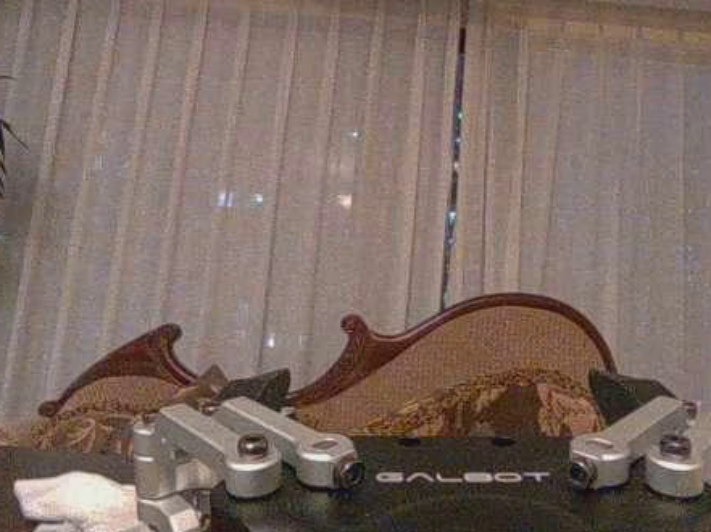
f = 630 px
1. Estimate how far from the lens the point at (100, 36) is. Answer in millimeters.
2766 millimeters.
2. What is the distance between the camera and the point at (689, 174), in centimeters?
253.7 centimeters.
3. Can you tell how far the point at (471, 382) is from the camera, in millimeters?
1674 millimeters.
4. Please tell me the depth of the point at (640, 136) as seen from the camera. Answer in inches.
101.3 inches.
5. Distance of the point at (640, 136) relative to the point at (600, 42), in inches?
17.9 inches.
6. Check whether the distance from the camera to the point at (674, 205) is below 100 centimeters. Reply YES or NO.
NO.
